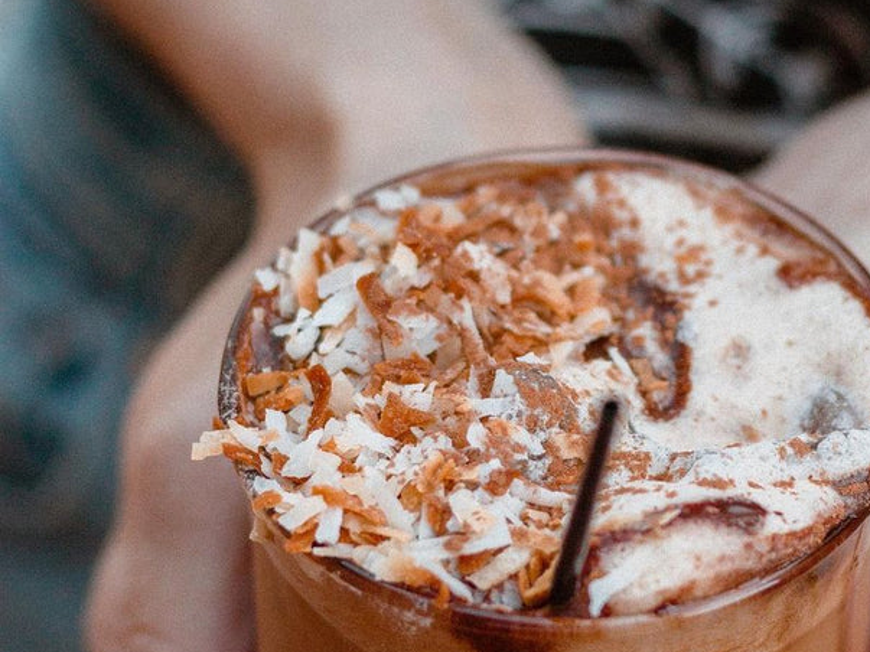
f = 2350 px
The depth of the black straw is 259 mm.
The depth of point column 651, row 632 is 269 mm.
The depth of point column 836, row 313 is 301 mm.
